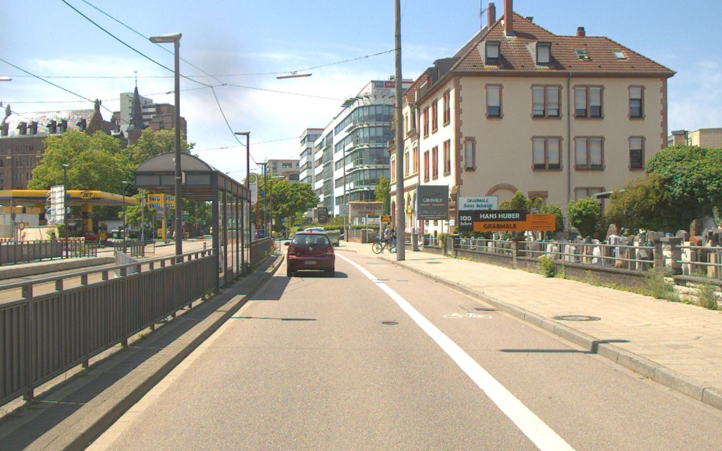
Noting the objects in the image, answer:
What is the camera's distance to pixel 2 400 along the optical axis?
5.40 metres

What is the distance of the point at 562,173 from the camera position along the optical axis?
164 feet

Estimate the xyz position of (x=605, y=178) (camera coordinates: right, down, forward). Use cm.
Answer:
(1653, -302, 4970)

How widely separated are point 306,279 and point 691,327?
46.7 feet

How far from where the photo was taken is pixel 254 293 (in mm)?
17255

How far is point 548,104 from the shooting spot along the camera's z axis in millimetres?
49893

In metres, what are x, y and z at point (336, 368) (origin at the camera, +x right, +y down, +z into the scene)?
(-0.28, 1.57, 8.42)

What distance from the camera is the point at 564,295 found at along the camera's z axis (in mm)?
16123

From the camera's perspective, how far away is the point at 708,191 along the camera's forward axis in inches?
1322

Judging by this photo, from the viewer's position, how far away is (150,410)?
631 cm

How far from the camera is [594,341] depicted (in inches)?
385

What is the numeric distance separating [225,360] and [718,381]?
17.5 ft

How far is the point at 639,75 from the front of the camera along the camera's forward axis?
50.3 metres

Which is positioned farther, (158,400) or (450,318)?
(450,318)

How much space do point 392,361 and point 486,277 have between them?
14.1m

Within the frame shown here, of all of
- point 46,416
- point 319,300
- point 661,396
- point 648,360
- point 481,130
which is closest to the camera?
point 46,416

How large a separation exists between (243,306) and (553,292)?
23.2 ft

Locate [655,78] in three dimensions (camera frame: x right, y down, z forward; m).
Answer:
(20.24, -9.64, 50.64)

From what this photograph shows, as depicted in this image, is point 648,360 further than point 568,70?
No

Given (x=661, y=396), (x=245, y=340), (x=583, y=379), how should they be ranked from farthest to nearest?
(x=245, y=340) → (x=583, y=379) → (x=661, y=396)

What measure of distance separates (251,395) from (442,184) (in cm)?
4668

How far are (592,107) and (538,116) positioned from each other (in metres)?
5.90

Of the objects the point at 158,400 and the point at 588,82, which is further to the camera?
the point at 588,82
